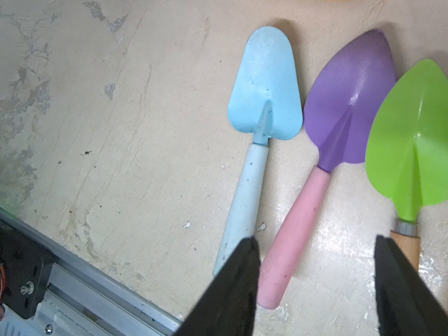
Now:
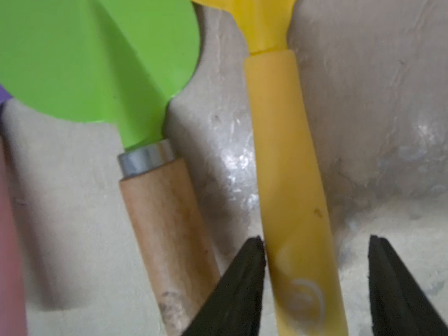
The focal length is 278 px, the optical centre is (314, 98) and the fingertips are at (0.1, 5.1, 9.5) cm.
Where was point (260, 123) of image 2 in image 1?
out of view
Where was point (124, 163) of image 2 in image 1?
[397, 224]
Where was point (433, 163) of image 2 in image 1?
out of view
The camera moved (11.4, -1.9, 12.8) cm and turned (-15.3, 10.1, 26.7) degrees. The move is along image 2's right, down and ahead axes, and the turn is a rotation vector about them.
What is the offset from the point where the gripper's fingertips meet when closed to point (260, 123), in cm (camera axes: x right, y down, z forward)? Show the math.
Match in image 1: out of view, so can't triangulate
Depth ≈ 8.8 cm
Right of the camera = (x - centre x) * depth / focal length = (260 - 314) * 8.8 / 278 = -1.7 cm
Down from the camera = (y - centre y) * depth / focal length = (123 - 98) * 8.8 / 278 = 0.8 cm
From the fingertips = (right, down, depth) - fingertips = (-1.7, 0.8, 8.8) - (0.1, 5.1, 9.5) = (-1.8, -4.3, -0.7) cm
Between the fingers? no
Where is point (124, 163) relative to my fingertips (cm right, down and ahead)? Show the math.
Match in image 1: (397, 224)
Lens distortion: small
Corrected for the turn = (397, 224) rotated by (15.3, -10.1, -26.7) degrees = (370, 107)
Shift in x = 370 - 124 = 246 px
Pixels from centre = 370 - 314 = 56 px
Depth = (focal length * move right - pixels from centre * move ahead) / shift = (278 * 11.4 - 56 * 12.8) / 246 = (3169.2 - 716.8) / 246 = 2452.4 / 246 = 10.0 cm
Right of the camera = (x - centre x) * depth / focal length = (124 - 314) * 10.0 / 278 = -6.8 cm
Down from the camera = (y - centre y) * depth / focal length = (163 - 98) * 10.0 / 278 = 2.3 cm
From the fingertips = (right, down, depth) - fingertips = (-6.8, 2.3, 10.0) - (0.1, 5.1, 9.5) = (-6.9, -2.8, 0.5) cm
Between the fingers? no
